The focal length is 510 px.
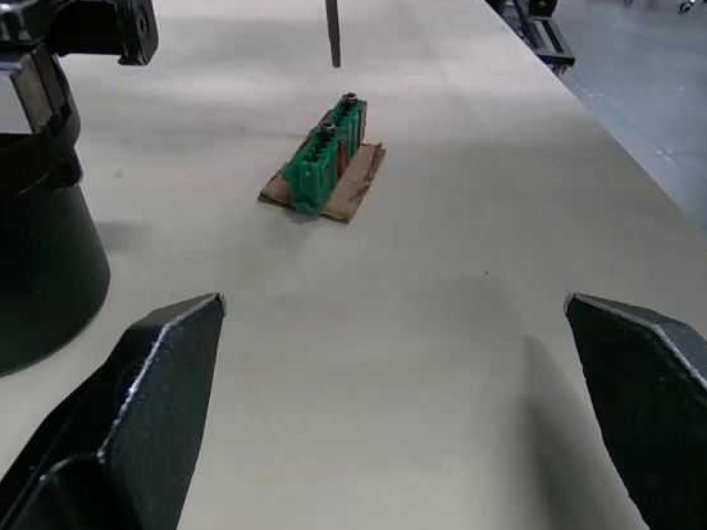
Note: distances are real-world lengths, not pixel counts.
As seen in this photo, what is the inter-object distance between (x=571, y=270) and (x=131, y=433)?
115 mm

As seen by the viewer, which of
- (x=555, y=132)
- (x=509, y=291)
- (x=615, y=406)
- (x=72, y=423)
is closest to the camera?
(x=72, y=423)

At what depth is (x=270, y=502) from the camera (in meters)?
0.086

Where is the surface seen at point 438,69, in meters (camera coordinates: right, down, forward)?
(0.039, -0.090, 0.232)

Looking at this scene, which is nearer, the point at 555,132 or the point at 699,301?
the point at 699,301

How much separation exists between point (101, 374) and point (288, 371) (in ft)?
0.150

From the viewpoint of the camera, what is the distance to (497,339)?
116 millimetres

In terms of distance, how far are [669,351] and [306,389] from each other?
6.5 centimetres

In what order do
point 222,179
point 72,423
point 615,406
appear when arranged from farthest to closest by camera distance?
point 222,179, point 615,406, point 72,423

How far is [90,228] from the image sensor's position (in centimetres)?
10.9

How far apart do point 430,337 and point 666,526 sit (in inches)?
2.28

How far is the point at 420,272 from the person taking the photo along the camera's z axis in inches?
5.17

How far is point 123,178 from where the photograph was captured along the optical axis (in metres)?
0.153

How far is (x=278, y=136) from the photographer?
0.584ft

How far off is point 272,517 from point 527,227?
0.348 feet

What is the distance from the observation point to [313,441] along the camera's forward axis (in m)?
0.095

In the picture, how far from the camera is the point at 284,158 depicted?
169mm

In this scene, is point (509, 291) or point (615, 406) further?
point (509, 291)

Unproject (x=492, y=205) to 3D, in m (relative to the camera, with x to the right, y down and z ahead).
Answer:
(0.043, -0.018, 0.156)

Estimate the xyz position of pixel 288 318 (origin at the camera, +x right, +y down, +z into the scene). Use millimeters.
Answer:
(-15, 12, 117)

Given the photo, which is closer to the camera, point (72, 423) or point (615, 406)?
point (72, 423)

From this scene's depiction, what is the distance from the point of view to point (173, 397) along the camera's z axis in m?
0.074

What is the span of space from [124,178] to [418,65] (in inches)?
5.69
